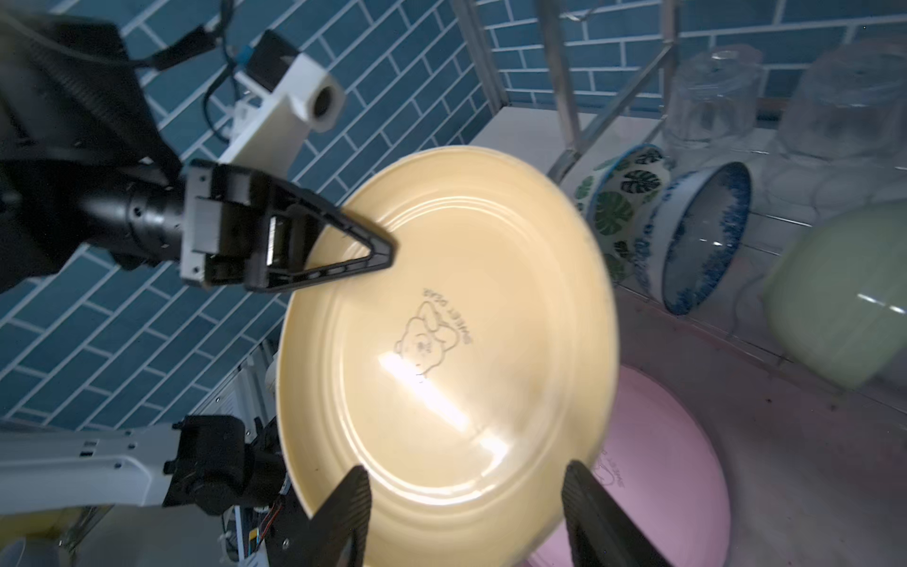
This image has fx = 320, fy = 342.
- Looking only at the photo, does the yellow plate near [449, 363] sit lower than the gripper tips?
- No.
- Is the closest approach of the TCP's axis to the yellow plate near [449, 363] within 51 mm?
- Yes.
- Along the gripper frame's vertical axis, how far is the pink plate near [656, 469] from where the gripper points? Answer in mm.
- Down: 145 mm.
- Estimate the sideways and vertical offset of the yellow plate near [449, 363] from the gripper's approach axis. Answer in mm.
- Left: 5 mm / down: 22 mm.
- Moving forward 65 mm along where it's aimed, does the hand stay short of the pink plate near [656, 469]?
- Yes.
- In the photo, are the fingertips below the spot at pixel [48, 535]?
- No.
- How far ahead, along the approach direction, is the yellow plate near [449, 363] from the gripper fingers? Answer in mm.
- Approx. 80 mm.
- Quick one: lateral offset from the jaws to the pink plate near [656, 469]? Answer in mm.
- Right: 160 mm.
